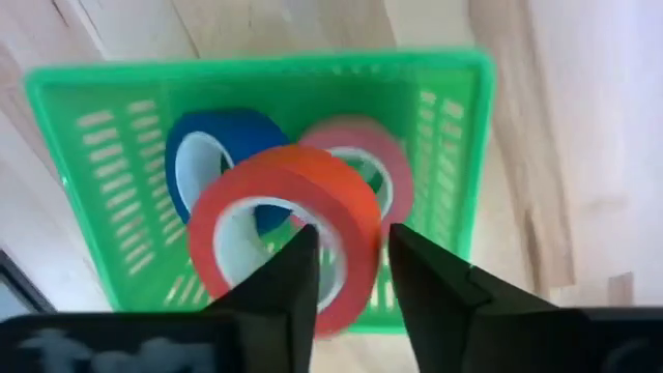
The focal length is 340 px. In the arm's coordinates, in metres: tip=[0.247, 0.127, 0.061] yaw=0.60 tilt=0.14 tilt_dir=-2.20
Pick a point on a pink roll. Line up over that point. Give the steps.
Pink roll: at (375, 163)
Spot straight below the gripper: (362, 244)
Error right in the picture ≈ 0.003 m
Error up in the picture ≈ 0.011 m
Picture right, in the arm's axes = (cos(yaw), sin(yaw)) = (cos(0.60), sin(0.60)) = (0.825, 0.565)
Picture up, in the arm's axes = (-sin(yaw), cos(yaw)) = (-0.565, 0.825)
Move = error right · picture right + error up · picture up = 0.003 · (0.825, 0.565) + 0.011 · (-0.565, 0.825) = (-0.004, 0.011) m
Target = tip + move = (0.247, 0.127) + (-0.004, 0.011) = (0.243, 0.138) m
Length of the move = √((-0.004)² + 0.011²) = 0.012 m
Lined up before the move (within 0.02 m)? 0.012 < 0.02, so yes
